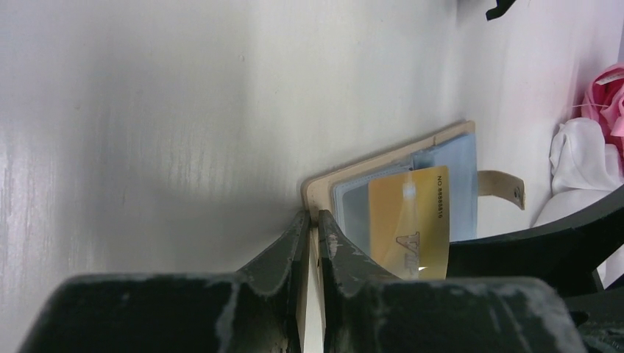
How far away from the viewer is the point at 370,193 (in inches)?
6.37

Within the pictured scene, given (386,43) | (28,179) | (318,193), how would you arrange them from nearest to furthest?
(28,179), (318,193), (386,43)

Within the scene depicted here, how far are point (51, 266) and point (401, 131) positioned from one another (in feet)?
0.559

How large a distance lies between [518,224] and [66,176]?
36.7 cm

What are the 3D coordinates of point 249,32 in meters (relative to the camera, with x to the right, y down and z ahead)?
(-0.026, -0.057, 0.125)

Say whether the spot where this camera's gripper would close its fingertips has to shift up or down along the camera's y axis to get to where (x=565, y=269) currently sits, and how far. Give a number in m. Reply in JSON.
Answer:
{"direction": "down", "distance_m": 0.029}

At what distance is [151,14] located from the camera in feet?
0.339

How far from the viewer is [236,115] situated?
0.410ft

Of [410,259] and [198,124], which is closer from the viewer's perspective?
[198,124]

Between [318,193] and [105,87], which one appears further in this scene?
[318,193]

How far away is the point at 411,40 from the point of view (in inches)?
7.35

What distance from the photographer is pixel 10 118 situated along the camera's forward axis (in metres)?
0.085

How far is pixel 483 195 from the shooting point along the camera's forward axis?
26.8cm

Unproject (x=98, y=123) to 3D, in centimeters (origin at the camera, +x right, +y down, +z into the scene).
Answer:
(-6.8, -1.7, 9.8)

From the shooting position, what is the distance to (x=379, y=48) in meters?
0.170

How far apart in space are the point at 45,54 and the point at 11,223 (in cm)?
4.8

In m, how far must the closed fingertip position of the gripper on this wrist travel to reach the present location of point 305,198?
0.010

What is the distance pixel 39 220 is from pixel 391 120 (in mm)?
160

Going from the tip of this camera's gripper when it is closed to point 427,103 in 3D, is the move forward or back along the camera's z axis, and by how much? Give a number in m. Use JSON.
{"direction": "forward", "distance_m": 0.053}

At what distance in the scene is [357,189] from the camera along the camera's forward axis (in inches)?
6.25

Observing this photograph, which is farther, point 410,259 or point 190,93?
point 410,259

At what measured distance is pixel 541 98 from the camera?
0.327m

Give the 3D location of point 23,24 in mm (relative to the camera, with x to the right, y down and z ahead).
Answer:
(-79, -41, 85)

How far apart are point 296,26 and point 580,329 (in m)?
0.157

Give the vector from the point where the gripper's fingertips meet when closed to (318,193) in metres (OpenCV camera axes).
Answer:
(0.003, -0.011, 0.001)

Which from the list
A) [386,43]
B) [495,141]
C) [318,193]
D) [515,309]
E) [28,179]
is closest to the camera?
[515,309]

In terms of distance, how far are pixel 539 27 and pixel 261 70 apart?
30.9 cm
